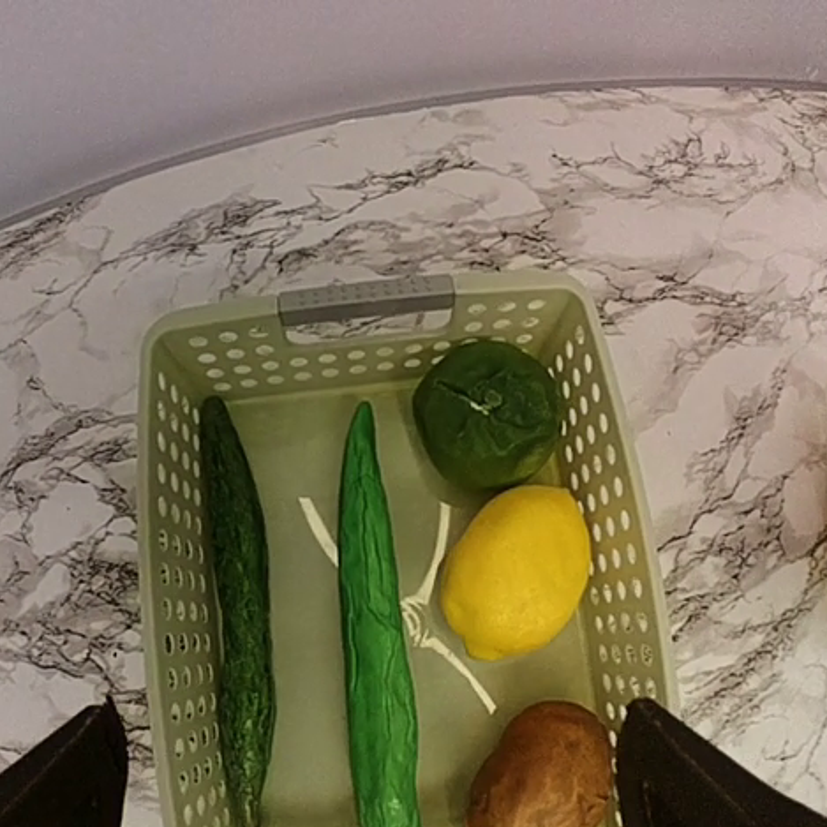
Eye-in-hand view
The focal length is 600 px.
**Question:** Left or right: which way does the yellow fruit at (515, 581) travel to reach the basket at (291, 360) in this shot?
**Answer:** Left.

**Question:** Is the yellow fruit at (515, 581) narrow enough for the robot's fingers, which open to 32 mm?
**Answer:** No.

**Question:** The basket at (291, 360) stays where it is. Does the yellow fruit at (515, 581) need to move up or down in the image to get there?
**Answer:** Up.

